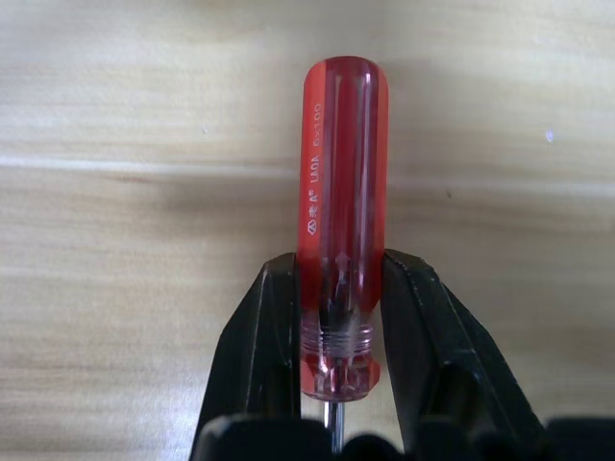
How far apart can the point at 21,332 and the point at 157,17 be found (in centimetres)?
10.6

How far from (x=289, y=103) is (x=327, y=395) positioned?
0.284 feet

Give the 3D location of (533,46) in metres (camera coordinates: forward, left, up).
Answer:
(0.127, -0.077, 0.063)

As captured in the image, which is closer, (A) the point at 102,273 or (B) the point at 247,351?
(B) the point at 247,351

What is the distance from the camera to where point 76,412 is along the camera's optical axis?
11.1 centimetres

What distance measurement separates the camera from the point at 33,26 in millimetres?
118

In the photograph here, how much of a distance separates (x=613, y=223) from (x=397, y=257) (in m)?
0.09

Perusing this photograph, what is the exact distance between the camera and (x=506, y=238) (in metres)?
0.12

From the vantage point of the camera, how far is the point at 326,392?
96mm

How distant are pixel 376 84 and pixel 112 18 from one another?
0.289 feet

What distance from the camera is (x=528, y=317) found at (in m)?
0.12

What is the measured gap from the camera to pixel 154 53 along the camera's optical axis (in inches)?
4.68

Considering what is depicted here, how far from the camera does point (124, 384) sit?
11.2 centimetres

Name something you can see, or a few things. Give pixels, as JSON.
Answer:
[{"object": "slim clear-red-handled screwdriver", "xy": [343, 211]}]

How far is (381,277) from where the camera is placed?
0.327 ft

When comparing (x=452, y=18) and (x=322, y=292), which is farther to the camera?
(x=452, y=18)

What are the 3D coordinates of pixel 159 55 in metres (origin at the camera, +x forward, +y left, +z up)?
(0.119, 0.047, 0.056)

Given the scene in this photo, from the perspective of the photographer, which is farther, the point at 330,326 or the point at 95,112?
the point at 95,112
